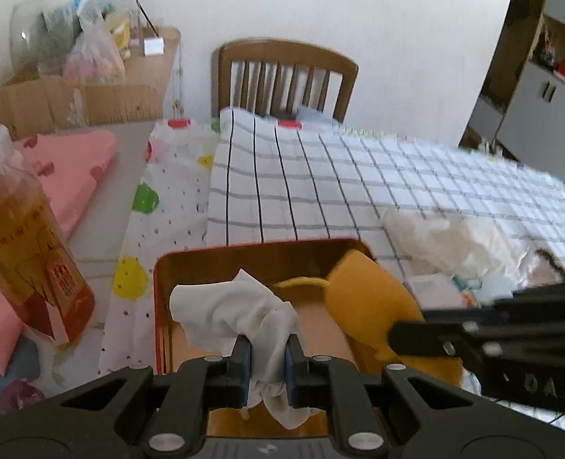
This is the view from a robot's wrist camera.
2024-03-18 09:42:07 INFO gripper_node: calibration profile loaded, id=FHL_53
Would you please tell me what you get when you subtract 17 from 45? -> 28
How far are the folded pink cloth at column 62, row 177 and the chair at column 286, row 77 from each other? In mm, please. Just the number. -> 917
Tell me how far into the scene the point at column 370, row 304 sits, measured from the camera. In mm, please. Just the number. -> 177
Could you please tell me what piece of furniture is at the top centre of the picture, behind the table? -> It is a wooden chair with a slatted back.
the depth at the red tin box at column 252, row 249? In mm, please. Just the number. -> 280
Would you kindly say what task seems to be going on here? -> Moving a soft yellow-orange item into or out of a box
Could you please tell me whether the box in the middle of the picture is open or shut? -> Open
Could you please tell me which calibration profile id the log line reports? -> FHL_53
